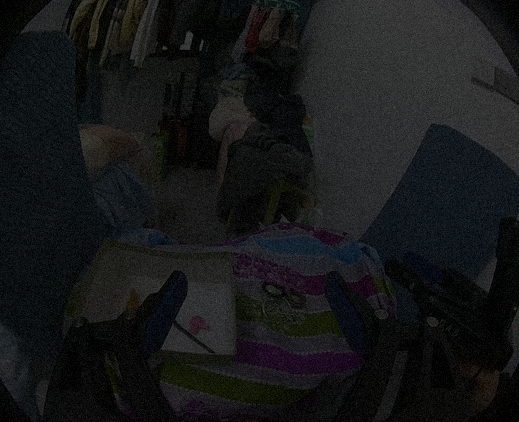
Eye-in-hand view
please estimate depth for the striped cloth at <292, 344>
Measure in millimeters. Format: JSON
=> {"value_mm": 325}
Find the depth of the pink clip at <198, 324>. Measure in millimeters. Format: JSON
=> {"value_mm": 317}
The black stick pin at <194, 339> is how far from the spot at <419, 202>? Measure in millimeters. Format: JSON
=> {"value_mm": 600}
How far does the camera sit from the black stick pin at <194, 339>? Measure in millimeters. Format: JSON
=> {"value_mm": 296}
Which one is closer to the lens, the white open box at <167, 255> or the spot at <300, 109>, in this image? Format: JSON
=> {"value": "white open box at <167, 255>"}
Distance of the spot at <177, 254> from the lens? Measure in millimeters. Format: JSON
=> {"value_mm": 322}
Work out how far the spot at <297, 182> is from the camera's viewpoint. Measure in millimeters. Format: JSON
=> {"value_mm": 849}
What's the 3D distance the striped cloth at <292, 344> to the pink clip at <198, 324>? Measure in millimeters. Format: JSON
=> {"value_mm": 181}
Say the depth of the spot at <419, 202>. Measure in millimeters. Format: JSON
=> {"value_mm": 387}
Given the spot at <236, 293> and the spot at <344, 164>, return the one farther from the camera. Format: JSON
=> {"value": "spot at <344, 164>"}
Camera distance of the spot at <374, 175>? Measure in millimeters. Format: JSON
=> {"value_mm": 602}
